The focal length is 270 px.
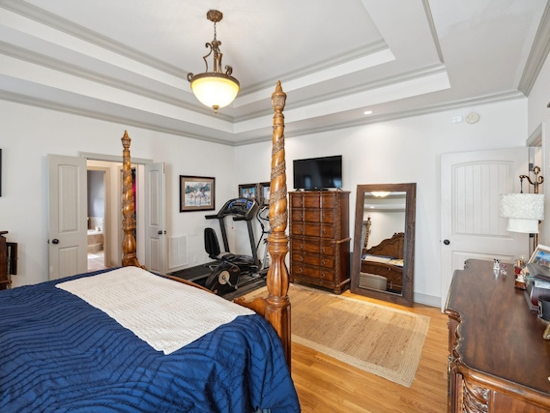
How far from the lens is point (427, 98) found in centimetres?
340

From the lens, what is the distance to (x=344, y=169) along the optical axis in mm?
4494

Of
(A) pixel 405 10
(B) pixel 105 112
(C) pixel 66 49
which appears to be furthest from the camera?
(B) pixel 105 112

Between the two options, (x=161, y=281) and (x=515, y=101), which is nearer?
(x=161, y=281)

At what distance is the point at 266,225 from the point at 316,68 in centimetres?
294

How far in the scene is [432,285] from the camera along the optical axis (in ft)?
12.6

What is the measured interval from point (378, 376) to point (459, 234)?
2162mm

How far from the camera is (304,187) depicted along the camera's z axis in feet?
15.4

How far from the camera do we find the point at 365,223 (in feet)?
14.0

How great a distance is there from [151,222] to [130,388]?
3.76 meters

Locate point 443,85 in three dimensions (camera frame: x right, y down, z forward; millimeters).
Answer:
(1854, -1337, 3136)

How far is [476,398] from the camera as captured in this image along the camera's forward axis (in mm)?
913

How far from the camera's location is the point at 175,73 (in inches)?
130

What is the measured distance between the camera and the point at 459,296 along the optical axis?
1.49 metres

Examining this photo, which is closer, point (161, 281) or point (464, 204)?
point (161, 281)

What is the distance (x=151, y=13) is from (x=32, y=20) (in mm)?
996

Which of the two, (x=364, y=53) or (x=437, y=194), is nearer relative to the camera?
(x=364, y=53)

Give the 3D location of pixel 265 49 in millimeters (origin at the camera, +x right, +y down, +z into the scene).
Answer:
(-107, -1646, 2887)

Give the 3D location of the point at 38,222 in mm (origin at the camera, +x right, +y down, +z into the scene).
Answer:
(-2866, 199, 3185)

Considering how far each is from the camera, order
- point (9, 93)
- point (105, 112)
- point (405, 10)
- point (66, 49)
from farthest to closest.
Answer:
point (105, 112), point (9, 93), point (66, 49), point (405, 10)

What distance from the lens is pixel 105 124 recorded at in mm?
3783

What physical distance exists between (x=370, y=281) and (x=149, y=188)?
3749 mm

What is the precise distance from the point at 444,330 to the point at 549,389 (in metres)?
2.73
